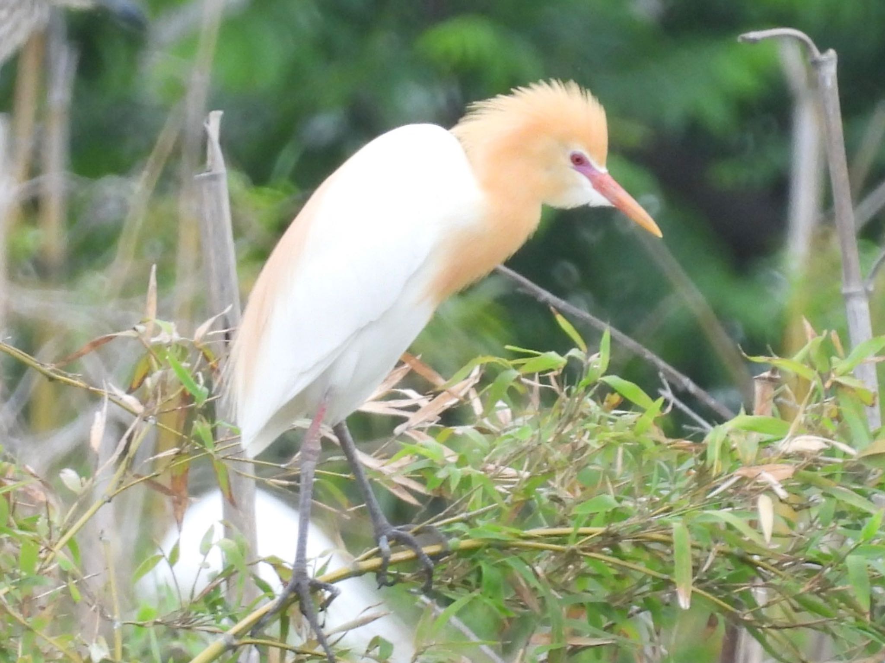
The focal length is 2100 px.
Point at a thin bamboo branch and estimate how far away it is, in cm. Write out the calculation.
Pixel: (224, 312)
Edges: (210, 114), (249, 598)
Apparent size = √((249 − 210)² + (598 − 114)²) = 486 px
Actual size ≈ 31.0 cm
Distance from the camera = focal length × actual size / apparent size = 2100 × 31.0 / 486 = 134.0 cm
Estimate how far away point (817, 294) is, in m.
1.611
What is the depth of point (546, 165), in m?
1.391
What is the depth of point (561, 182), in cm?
139.7
